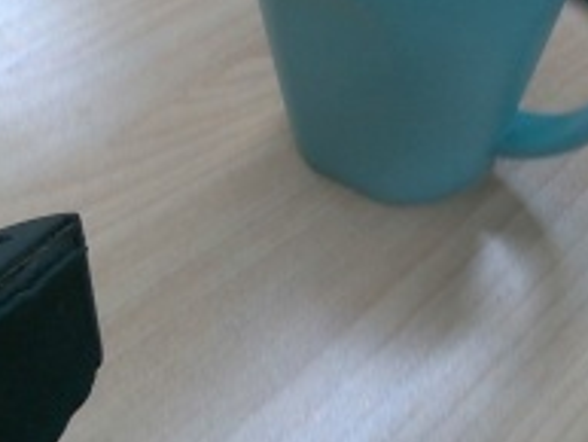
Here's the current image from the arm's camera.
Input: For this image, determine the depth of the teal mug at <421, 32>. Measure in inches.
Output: ~5.8 in
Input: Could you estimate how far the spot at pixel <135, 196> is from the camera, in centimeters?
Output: ~21.8 cm
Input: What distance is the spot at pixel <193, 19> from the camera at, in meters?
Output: ~0.267 m
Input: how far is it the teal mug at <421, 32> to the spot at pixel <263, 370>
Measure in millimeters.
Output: ~97 mm
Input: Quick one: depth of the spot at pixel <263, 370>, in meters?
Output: ~0.182 m
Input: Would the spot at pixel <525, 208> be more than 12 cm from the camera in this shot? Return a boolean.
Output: True
